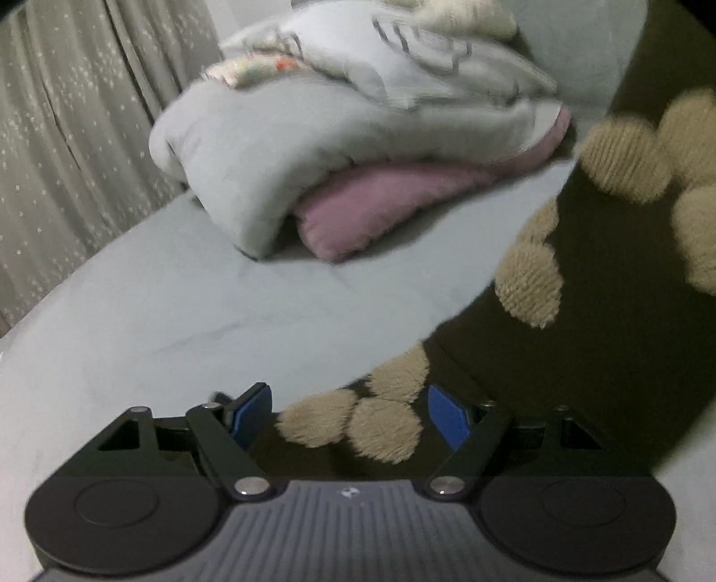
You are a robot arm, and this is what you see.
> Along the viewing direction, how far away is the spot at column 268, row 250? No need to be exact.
approximately 17 inches
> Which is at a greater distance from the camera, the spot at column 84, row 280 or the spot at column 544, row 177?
the spot at column 84, row 280
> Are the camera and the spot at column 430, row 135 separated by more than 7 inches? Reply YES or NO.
YES
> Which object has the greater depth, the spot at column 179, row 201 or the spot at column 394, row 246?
the spot at column 179, row 201
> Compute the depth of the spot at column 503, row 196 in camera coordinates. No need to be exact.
approximately 14 inches
